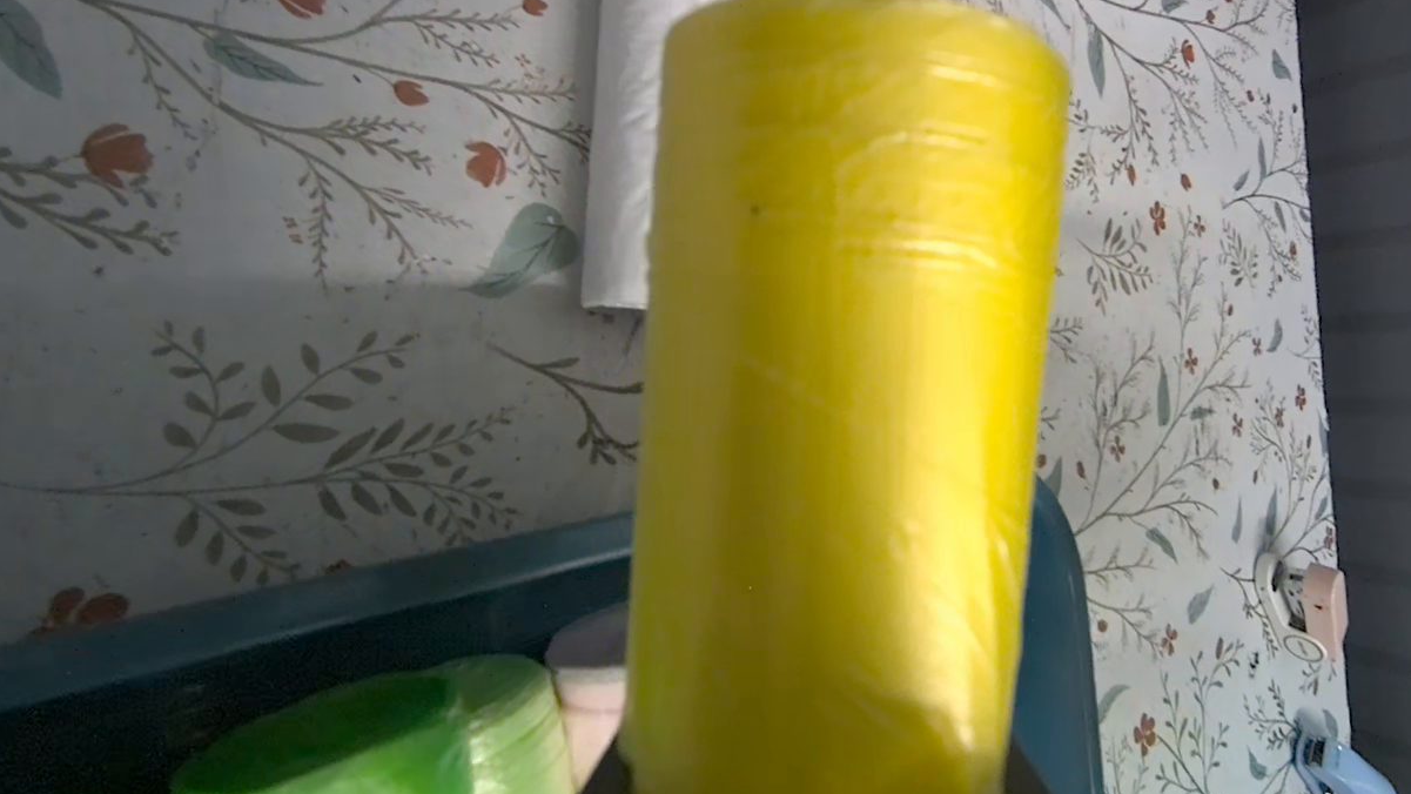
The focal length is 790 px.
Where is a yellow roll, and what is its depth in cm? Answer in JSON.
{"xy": [864, 119], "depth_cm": 6.6}
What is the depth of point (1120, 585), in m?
0.388
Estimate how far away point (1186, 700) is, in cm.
41.6
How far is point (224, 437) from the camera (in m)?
0.176
